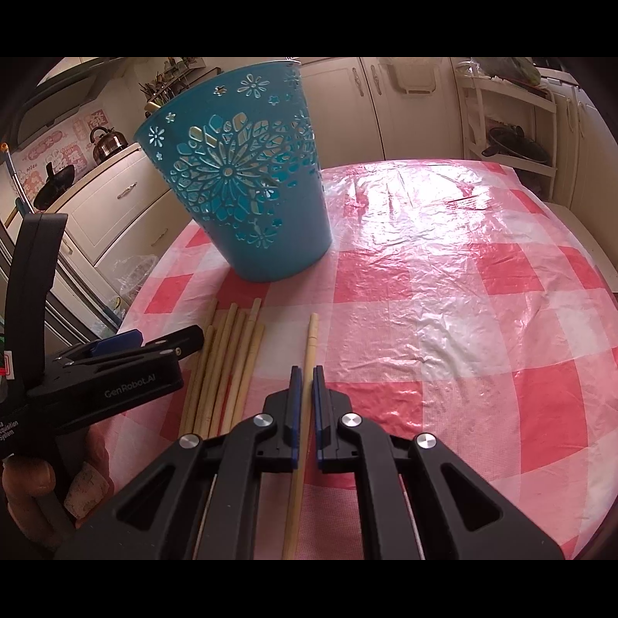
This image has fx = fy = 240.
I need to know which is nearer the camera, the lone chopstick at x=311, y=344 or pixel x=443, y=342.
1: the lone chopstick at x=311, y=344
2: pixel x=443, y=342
2
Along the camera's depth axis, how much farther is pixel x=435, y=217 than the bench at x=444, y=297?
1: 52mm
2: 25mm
1
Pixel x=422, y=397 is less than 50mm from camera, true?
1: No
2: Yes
1
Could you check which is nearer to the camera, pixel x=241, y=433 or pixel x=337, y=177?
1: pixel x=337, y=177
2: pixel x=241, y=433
2
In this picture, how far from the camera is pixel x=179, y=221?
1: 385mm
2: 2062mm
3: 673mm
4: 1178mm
4
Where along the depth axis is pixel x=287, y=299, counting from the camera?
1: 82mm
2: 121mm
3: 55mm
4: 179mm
4
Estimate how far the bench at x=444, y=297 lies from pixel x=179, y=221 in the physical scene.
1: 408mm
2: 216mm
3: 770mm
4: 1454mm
4
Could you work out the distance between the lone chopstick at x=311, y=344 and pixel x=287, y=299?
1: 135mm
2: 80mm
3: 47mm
3
